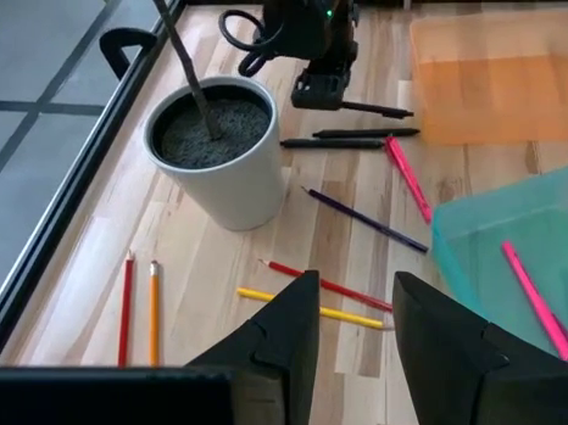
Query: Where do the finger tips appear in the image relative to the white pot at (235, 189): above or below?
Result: Below
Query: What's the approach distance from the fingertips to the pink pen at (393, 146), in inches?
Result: Around 16.7 inches
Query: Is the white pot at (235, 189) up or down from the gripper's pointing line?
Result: Down
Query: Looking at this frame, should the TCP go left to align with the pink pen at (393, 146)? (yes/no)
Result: No
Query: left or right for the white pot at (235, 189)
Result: Left
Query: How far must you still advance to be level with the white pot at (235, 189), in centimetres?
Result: Around 28.2 centimetres
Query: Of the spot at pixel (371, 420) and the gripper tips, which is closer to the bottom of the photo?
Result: The spot at pixel (371, 420)
